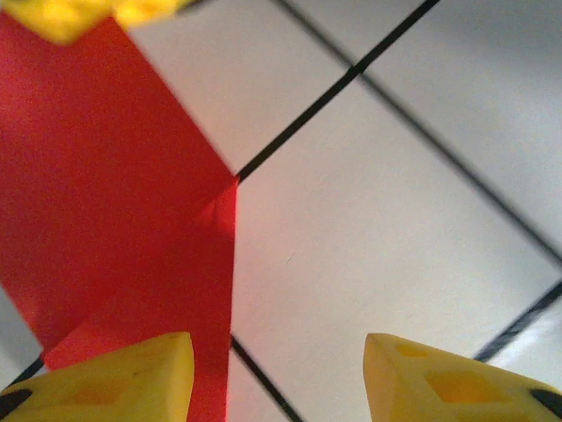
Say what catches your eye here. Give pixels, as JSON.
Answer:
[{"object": "sheet", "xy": [94, 194]}]

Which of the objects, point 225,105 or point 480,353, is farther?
point 225,105

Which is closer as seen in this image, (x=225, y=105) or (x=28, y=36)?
(x=28, y=36)

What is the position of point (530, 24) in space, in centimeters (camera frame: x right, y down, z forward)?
(8.8, -6.6, 13.3)

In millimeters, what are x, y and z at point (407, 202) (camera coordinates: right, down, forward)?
(44, -3, 130)

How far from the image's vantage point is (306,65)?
0.464 ft

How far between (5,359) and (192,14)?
0.16 meters

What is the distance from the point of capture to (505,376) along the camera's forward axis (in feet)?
0.23

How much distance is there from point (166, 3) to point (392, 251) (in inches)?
4.00

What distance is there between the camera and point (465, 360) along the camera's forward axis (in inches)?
2.94

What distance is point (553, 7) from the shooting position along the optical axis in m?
0.13

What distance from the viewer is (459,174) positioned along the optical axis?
0.13 m

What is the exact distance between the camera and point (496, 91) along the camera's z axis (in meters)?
0.13

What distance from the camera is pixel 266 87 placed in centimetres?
14.2

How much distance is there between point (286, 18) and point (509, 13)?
80mm

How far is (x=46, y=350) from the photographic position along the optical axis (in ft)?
0.43

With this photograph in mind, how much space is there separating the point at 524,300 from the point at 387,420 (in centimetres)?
7.2
